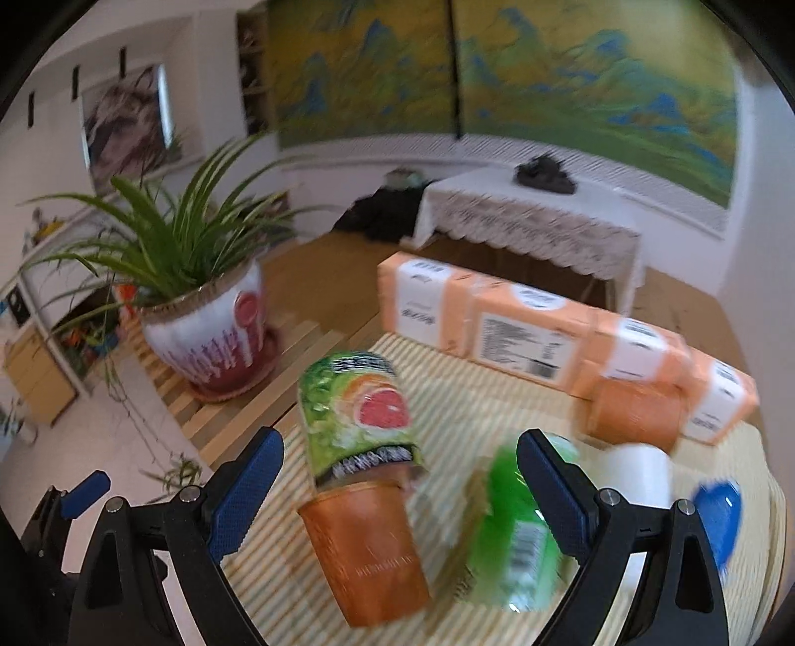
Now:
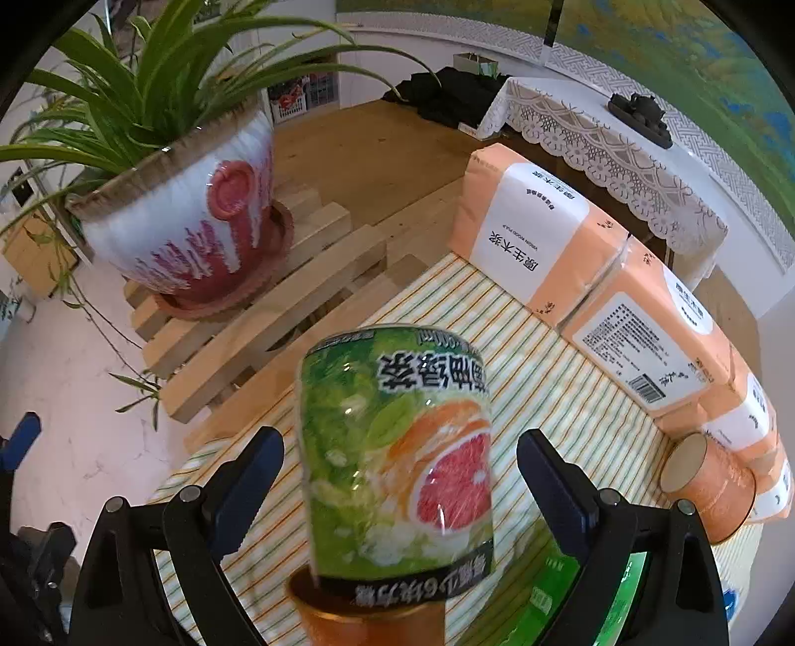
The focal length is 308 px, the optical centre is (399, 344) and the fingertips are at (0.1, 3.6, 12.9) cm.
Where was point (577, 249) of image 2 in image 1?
[450, 299]
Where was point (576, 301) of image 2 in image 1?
[465, 332]
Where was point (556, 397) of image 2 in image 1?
[473, 395]
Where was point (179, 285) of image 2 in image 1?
[214, 373]
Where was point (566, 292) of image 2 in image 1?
[457, 329]
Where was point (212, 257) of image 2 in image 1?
[236, 352]
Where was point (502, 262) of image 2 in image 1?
[414, 326]
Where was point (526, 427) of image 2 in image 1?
[453, 417]
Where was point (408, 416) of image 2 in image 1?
[348, 379]
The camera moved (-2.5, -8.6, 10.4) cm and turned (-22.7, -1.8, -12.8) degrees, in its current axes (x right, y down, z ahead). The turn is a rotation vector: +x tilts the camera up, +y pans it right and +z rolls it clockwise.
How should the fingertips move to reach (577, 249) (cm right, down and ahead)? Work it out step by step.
Match in image 1: (450, 299)
Lens distortion: too large to triangulate
Depth ≈ 15.5 cm
Right of the camera ≈ 10.6 cm
Down from the camera ≈ -5.7 cm
Offset = (right, down, depth) − fingertips = (10.6, -5.7, 15.5) − (0.1, 3.6, 12.9) = (10.5, -9.3, 2.6) cm
Between the fingers? no
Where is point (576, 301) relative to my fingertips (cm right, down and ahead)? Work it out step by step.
Match in image 1: (465, 332)
Lens distortion: large, but it has little effect on this depth
Corrected for the turn = (465, 332) rotated by (22.7, 1.8, 12.8) degrees = (497, 220)
Parallax in y = 220 − 301 = -81 px
Pixels from centre = 220 − 344 = -124 px
Depth = (focal length × move down − pixels from centre × move ahead) ÷ parallax = (308 × (-8.6) − (-124) × 10.4) ÷ (-81) = (-2648.8 − (-1289.6)) ÷ (-81) = -1359.2 ÷ (-81) = 16.8 cm
Right of the camera ≈ 11.0 cm
Down from the camera ≈ -2.7 cm
Offset = (right, down, depth) − fingertips = (11.0, -2.7, 16.8) − (0.1, 3.6, 12.9) = (10.9, -6.3, 3.9) cm
Between the fingers? no
